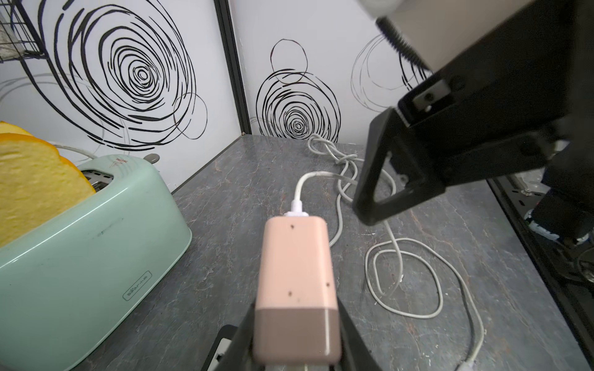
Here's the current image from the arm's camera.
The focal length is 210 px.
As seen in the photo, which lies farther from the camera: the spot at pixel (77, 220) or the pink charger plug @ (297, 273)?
spot at pixel (77, 220)
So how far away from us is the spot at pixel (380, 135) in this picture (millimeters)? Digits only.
133
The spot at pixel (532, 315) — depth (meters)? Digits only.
0.263
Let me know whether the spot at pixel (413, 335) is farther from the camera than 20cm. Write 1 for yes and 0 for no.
1
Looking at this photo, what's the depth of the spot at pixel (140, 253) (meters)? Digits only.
0.281
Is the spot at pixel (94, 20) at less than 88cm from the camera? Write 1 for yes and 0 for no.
1
